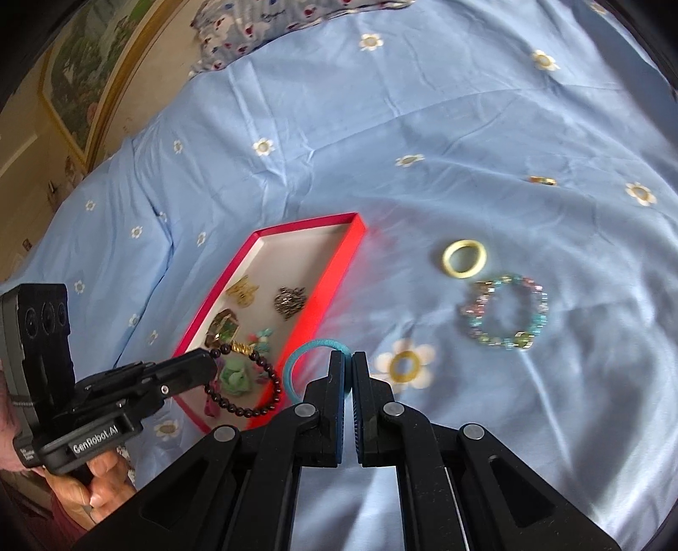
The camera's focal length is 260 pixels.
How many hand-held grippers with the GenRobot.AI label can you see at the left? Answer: One.
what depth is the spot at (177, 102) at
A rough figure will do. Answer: 48 cm.
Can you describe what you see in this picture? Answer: Two black grippers are over a bed with a blue floral sheet, one holding a dark beaded bracelet and the other a light blue ring-shaped item, near a red-edged box of trinkets and some jewellery lying on the sheet.
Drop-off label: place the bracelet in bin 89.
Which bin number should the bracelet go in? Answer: Bin 89.
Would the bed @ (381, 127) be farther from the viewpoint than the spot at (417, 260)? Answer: Yes.
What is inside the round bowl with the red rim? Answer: It's a rectangular box, not a bowl; it holds jewellery and trinkets.
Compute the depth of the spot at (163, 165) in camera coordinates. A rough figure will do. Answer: 61 cm.
